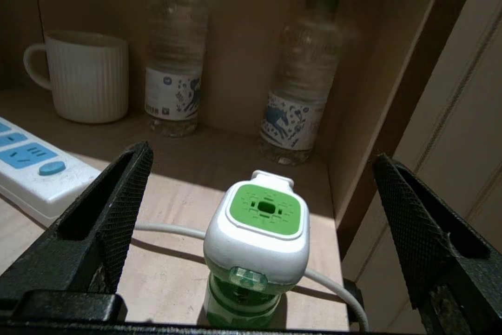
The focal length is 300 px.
With equal real widths, which would appear narrower in the image: the white ribbed cup or the power strip?

the white ribbed cup

Would the white ribbed cup have to move rightward in the picture to reach its centre?

yes

Scanning this photo from bottom to top, which do you reach first, the power strip or the white ribbed cup?

the power strip

To make the power strip as far from the camera as the white ribbed cup, which way would the power strip need to move, toward the camera or away from the camera?

away from the camera

A horizontal line sweeps up the photo from the bottom edge. Which of the white ribbed cup or the power strip does it touch first?

the power strip

